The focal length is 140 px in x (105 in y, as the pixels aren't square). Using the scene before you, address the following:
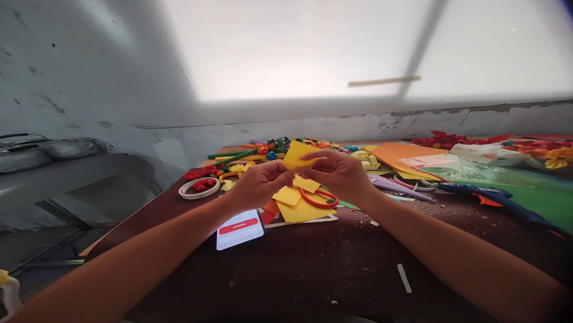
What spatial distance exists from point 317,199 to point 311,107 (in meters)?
0.573

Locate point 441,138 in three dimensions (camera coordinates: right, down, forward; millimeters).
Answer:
(635, -125, 585)

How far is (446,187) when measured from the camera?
296 millimetres

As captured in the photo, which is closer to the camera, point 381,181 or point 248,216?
point 248,216

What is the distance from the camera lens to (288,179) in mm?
227

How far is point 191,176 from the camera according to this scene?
0.392m

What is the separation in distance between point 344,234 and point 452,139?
71.8cm

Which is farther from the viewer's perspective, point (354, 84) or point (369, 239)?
point (354, 84)

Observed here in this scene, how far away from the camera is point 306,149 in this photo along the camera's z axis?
8.86 inches

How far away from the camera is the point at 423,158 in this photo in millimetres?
452

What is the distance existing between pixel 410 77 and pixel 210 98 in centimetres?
84.1

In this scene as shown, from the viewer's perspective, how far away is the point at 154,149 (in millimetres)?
759

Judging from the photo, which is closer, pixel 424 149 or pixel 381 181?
pixel 381 181

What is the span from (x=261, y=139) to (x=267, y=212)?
0.539 meters

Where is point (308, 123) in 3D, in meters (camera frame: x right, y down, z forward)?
(0.098, -0.248, 0.712)

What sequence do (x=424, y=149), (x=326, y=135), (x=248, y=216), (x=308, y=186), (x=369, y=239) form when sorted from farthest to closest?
(x=326, y=135) → (x=424, y=149) → (x=308, y=186) → (x=248, y=216) → (x=369, y=239)

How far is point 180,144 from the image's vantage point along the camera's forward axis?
0.743 m

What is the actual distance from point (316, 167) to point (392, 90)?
674mm

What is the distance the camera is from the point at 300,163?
23.0cm

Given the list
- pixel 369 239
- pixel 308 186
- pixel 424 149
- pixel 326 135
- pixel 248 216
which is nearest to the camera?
pixel 369 239

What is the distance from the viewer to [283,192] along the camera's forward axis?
0.307 m

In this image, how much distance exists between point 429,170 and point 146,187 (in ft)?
4.178

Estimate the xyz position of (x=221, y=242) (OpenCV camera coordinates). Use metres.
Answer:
(-0.100, 0.160, 0.208)
